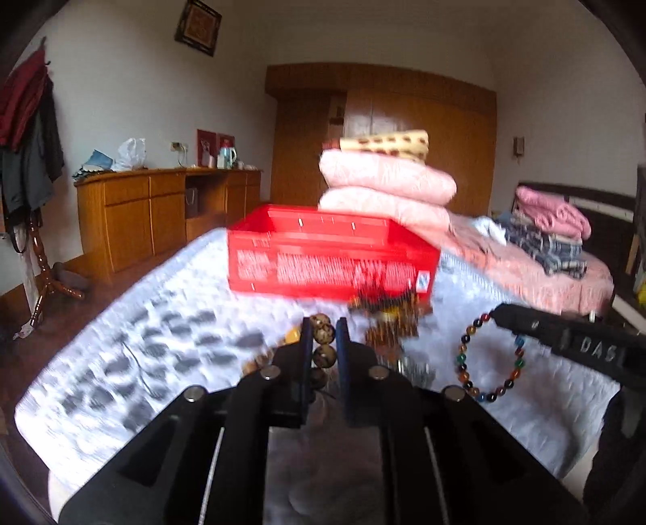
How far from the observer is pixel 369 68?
2.80m

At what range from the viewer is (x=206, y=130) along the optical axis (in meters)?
2.27

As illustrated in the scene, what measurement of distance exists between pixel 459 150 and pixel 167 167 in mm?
3678

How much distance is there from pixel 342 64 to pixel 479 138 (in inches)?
91.77

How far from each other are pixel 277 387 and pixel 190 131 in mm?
2788

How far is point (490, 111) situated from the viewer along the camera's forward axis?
2.56 metres

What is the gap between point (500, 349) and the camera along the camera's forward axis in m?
0.19

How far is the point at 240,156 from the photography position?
3.10 metres

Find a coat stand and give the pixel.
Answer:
[39, 253]

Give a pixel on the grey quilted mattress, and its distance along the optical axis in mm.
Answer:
[141, 343], 154 mm

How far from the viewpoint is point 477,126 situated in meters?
2.72

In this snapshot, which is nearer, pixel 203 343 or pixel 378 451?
pixel 378 451

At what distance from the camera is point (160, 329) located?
0.18 meters

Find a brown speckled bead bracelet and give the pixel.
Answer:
[323,343]

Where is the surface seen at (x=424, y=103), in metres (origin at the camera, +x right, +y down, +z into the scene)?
(1.454, -2.352, 2.821)

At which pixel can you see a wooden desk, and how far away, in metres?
(162, 214), 1.464 metres

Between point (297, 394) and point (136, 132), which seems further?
point (136, 132)

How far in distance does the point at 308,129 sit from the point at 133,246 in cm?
341.6

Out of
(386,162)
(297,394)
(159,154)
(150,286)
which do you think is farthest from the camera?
(159,154)

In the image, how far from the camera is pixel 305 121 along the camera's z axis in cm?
368.2

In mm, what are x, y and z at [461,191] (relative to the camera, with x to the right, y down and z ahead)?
(2006, -1080, 3125)

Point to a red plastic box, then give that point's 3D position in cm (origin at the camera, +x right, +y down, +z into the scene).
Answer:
(323, 263), at (-0.1, -0.2, 25.5)
